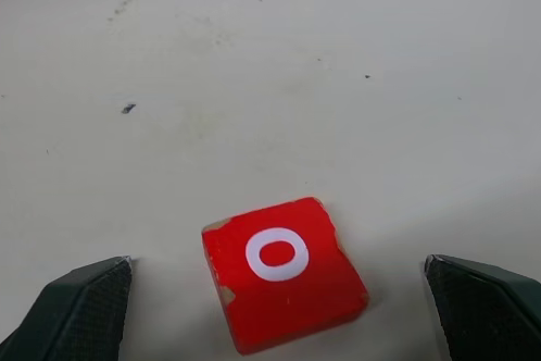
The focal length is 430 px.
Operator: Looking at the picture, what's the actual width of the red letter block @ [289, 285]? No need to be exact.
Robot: approximately 3 cm
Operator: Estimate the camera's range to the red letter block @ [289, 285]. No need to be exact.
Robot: approximately 10 cm
